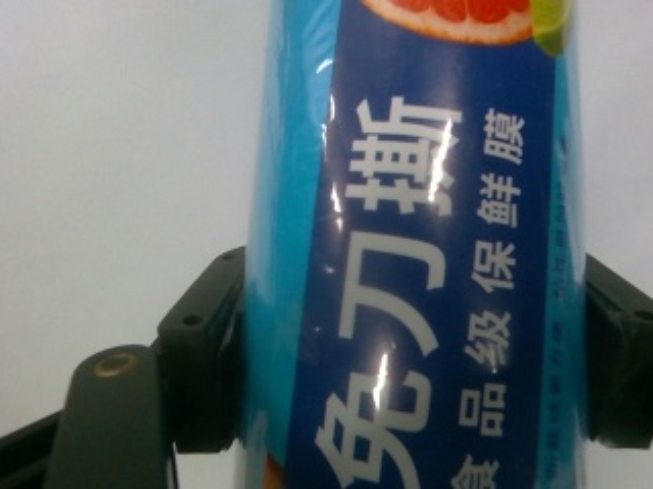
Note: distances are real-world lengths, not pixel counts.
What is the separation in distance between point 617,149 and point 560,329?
148 millimetres

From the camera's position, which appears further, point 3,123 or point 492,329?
point 3,123

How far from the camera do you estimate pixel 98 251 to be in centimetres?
17.7

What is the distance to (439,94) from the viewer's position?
62 mm

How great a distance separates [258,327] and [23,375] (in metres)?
0.15

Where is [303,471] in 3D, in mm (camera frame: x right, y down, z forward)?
(-3, 32, 62)

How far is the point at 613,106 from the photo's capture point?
0.571ft

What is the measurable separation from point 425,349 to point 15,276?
177mm

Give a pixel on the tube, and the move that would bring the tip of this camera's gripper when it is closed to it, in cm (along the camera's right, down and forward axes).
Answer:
[413, 204], offset (-0.5, -1.3, -5.1)

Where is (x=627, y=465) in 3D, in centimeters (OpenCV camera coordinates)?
(12.2, 9.0, 17.1)

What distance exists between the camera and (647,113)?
0.17m

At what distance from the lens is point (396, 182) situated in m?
0.06

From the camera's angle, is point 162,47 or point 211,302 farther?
point 162,47

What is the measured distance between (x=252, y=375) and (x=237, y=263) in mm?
28

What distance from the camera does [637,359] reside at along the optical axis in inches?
2.58

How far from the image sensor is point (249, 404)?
0.07m

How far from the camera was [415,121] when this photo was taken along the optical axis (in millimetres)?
62
